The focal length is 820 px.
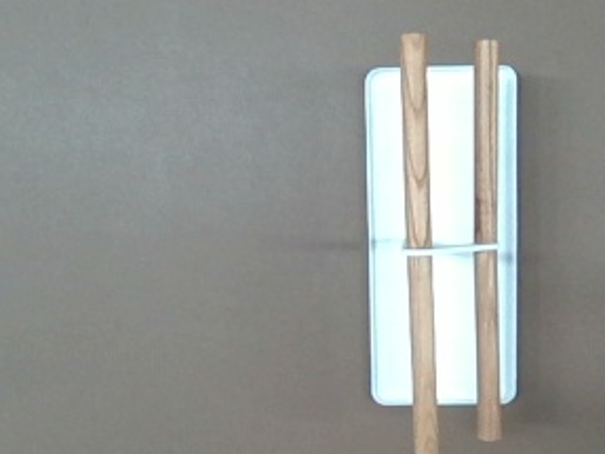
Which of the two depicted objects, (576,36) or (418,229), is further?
(576,36)

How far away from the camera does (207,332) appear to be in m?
0.606

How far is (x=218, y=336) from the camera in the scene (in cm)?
60.5

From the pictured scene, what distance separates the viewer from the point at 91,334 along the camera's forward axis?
61.9 centimetres

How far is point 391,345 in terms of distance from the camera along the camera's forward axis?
0.575 m

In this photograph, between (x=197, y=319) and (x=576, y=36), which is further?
(x=197, y=319)

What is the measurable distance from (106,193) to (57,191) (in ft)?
0.116

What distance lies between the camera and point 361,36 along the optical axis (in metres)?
0.585

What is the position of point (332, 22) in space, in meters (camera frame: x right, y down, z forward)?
(0.022, -0.141, 0.588)

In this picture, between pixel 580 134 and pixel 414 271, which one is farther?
pixel 580 134

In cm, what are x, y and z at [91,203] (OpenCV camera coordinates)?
(-15.0, -1.5, 61.6)

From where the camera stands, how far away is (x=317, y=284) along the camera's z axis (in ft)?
1.947

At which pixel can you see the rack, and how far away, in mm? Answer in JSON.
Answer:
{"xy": [420, 328], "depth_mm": 515}

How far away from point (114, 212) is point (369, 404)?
231 mm

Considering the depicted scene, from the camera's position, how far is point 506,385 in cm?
57.0

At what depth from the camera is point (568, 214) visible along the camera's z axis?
56.5 centimetres

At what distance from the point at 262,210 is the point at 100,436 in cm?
20.9

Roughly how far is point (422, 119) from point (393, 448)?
0.254 m
